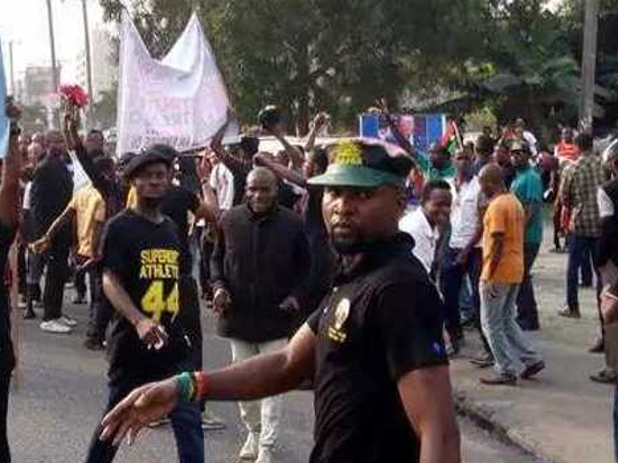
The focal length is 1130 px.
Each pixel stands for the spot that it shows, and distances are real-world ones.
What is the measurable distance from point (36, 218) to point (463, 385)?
5.17 m

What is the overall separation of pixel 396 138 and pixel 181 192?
3.32 m

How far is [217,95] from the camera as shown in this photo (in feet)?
33.2

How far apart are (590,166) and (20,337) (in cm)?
576

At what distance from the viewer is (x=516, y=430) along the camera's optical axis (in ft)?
24.1

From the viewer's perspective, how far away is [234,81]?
2950 centimetres

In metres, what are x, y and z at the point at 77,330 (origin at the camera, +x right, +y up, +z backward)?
(-2.29, -0.97, -11.19)

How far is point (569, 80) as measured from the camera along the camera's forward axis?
3347 cm

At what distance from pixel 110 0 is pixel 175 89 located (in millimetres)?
21936

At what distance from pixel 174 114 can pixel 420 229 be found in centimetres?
258

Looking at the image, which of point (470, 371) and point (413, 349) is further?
point (470, 371)

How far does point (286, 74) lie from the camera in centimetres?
2982

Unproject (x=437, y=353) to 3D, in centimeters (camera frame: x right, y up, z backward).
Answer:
(32, -30, -279)

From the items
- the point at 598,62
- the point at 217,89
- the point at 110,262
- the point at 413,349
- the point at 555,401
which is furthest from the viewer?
the point at 598,62

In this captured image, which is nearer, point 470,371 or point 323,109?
point 470,371

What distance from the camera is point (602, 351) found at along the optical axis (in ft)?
31.8

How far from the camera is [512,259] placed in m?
8.34

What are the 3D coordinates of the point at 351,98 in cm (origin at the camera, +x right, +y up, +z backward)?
(113, 356, -3016)

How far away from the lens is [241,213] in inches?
254

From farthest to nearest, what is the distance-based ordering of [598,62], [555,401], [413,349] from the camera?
[598,62]
[555,401]
[413,349]

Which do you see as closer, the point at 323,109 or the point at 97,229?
the point at 97,229

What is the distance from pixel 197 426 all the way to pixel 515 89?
2982 centimetres

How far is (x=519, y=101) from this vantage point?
34353 millimetres
